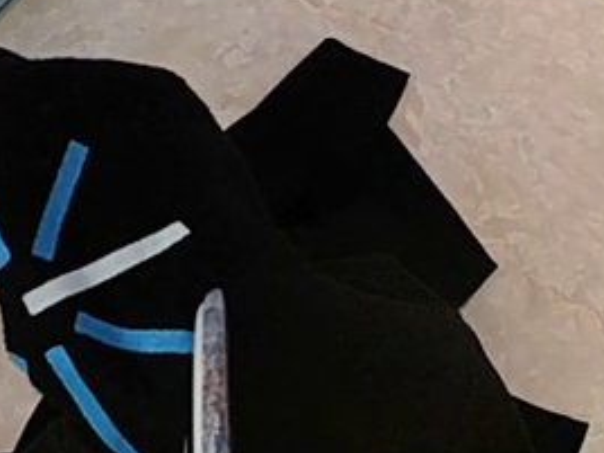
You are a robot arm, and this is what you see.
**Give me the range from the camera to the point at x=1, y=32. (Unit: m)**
0.486 meters

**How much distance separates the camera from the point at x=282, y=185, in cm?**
43.2 centimeters

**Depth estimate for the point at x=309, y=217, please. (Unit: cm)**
42.5 centimeters

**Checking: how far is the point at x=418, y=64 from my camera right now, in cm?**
48.3 centimeters

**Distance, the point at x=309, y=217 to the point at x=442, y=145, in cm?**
9.6 centimeters

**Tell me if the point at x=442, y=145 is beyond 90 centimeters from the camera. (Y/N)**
N

